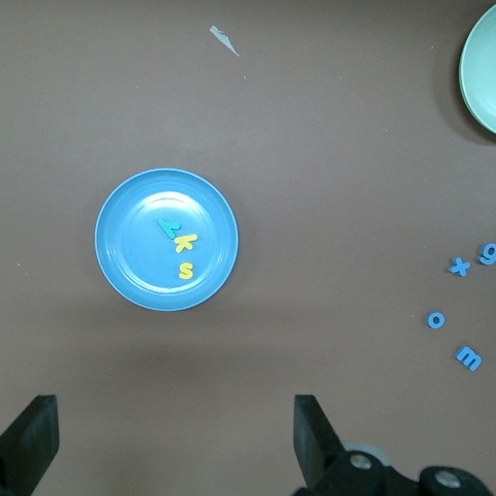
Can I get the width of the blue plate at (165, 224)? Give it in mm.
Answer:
Around 195 millimetres across.
